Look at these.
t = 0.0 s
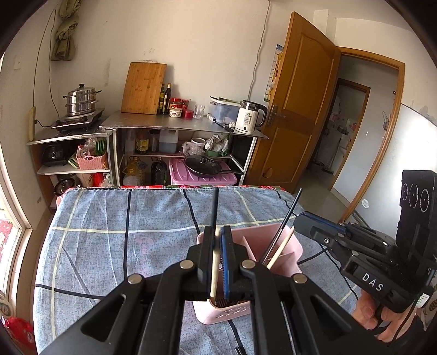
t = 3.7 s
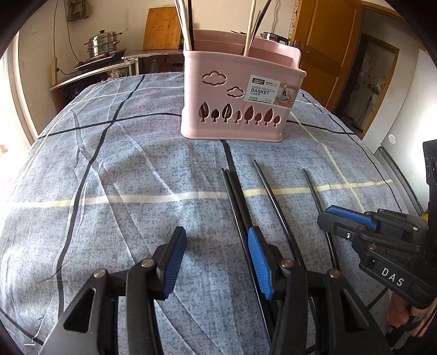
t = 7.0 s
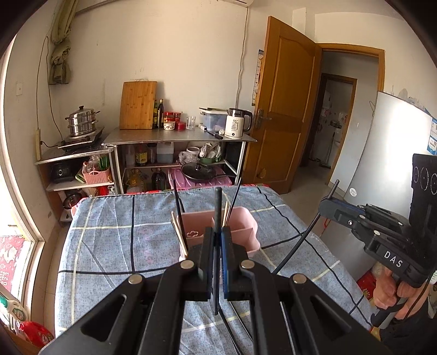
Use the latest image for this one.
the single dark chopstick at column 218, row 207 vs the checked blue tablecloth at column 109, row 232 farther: the checked blue tablecloth
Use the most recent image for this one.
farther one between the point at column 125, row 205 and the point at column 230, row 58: the point at column 230, row 58
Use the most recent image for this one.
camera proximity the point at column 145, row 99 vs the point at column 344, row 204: the point at column 344, row 204
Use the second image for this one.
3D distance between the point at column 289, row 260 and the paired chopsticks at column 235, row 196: 8.7 cm
